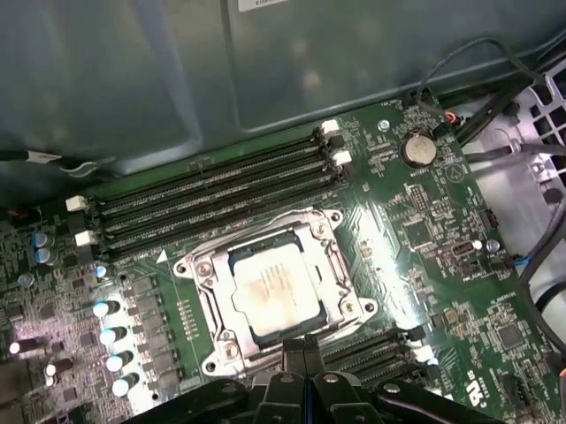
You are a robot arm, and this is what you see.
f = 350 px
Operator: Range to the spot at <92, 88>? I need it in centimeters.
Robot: Roughly 13.4 cm from the viewpoint.
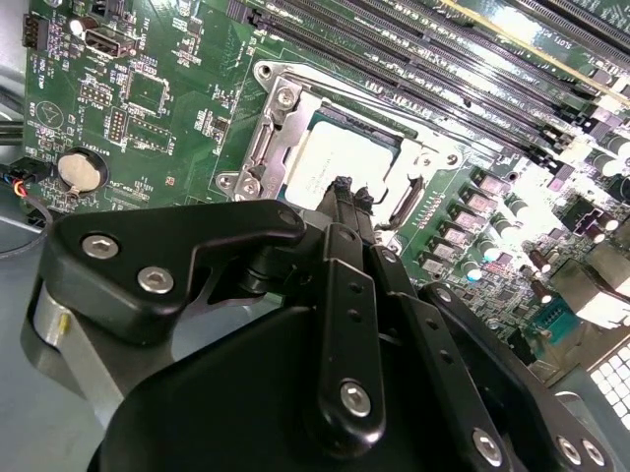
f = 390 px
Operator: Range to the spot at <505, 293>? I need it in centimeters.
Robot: Roughly 22.4 cm from the viewpoint.
